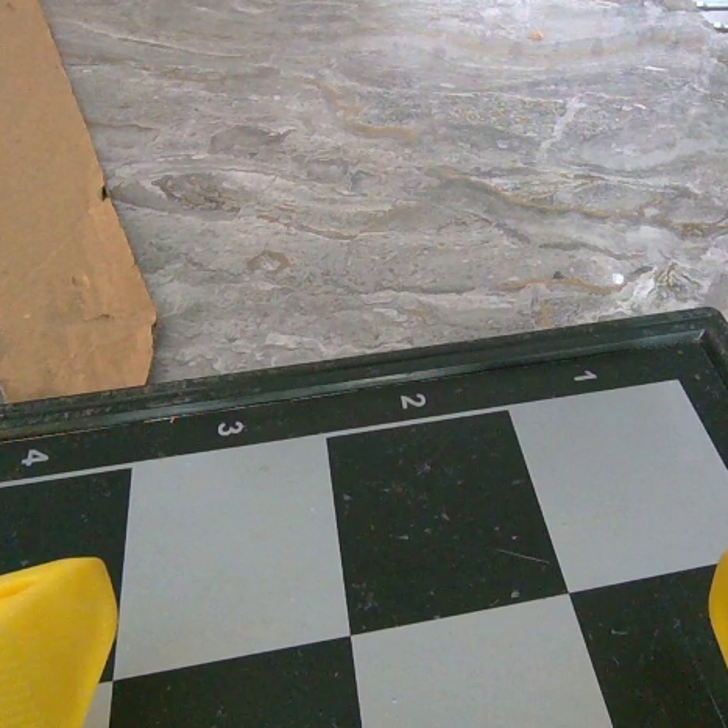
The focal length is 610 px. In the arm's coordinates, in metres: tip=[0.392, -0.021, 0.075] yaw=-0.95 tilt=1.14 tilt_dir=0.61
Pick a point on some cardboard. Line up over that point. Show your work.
Cardboard: pixel (25, 290)
Where the gripper would land: (412, 618)
Error right in the image ≈ -0.129 m
Error up in the image ≈ 0.118 m
Image right, in the arm's axes = (cos(yaw), sin(yaw)) = (cos(-0.95), sin(-0.95)) = (0.582, -0.813)
Image up, in the arm's axes = (-sin(yaw), cos(yaw)) = (0.813, 0.582)
Move = error right · image right + error up · image up = -0.129 · (0.582, -0.813) + 0.118 · (0.813, 0.582) = (0.021, 0.174) m
Target = tip + move = (0.392, -0.021) + (0.021, 0.174) = (0.413, 0.153) m
Length of the move = √(0.021² + 0.174²) = 0.175 m
Already lined up (within 0.02 m)? 0.175 ≥ 0.02, so no
